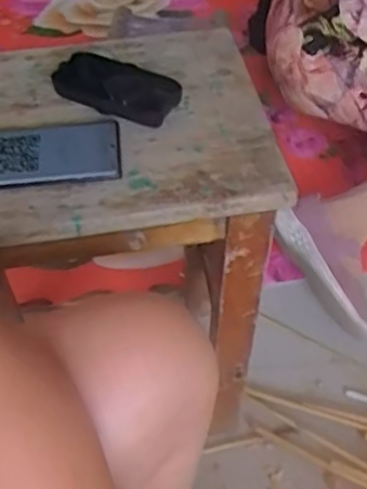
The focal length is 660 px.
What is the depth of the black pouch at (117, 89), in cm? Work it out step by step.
Endpoints: (52, 72), (177, 106)
Real size ≈ 11.5 cm
Apparent size = √((177 - 52)² + (106 - 72)²) = 130 px
Distance = focal length · real size / apparent size = 660 · 11.5 / 130 = 58.4 cm
